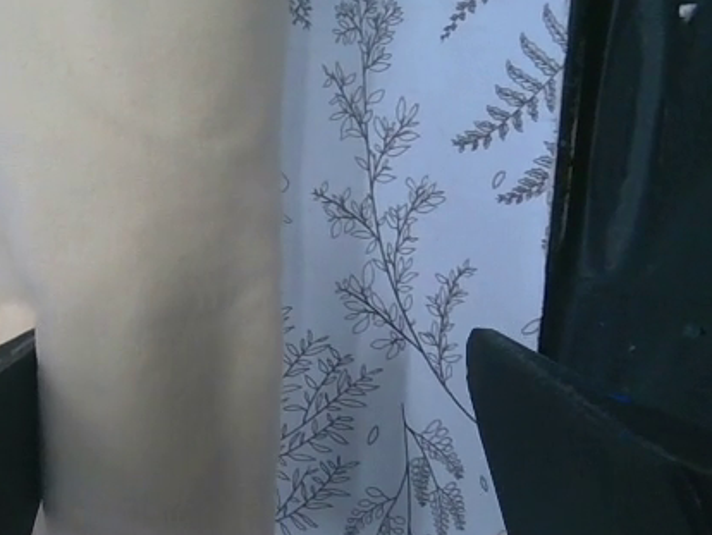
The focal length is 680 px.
> Lateral shift needed to align the end effector with the cloth at (24, 26) (inches)?
1.7 inches to the left
> 0.4 inches forward along the gripper axis — would that still leave it short of the cloth at (24, 26)?
yes
